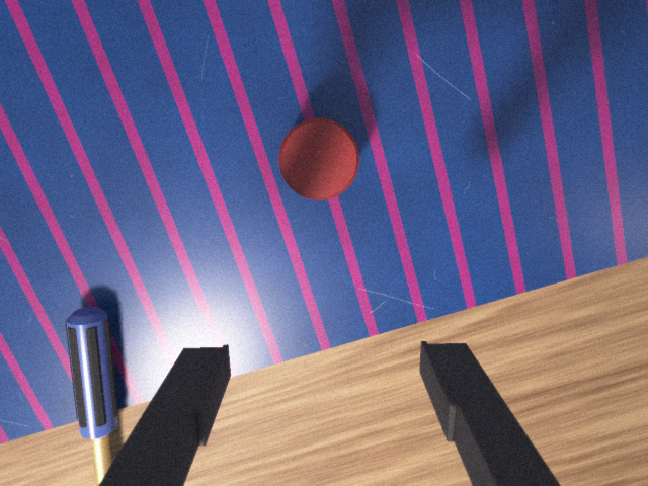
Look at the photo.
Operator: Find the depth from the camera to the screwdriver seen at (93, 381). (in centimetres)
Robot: 20.2 centimetres
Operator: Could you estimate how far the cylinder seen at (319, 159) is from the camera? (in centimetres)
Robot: 17.0 centimetres
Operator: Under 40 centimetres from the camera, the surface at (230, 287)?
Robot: yes
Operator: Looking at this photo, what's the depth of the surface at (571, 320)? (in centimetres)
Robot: 22.2 centimetres
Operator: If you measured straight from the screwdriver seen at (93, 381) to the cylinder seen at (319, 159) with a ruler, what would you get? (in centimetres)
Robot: 15.5 centimetres
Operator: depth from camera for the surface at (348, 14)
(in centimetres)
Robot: 18.0 centimetres
